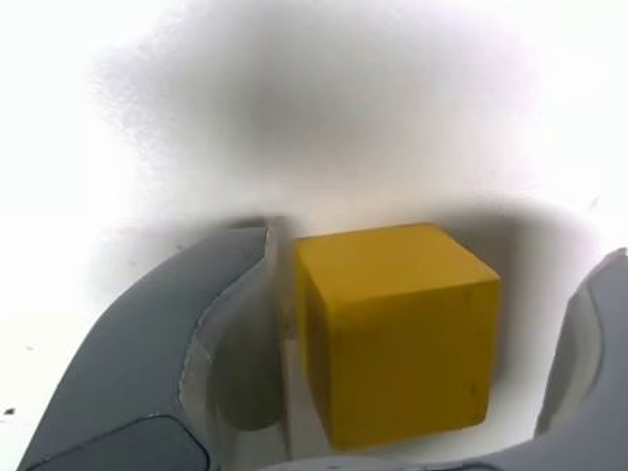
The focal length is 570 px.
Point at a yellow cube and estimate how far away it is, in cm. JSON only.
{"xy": [398, 328], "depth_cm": 11.9}
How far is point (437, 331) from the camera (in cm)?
12.1
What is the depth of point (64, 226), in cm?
14.1
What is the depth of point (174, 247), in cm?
14.7
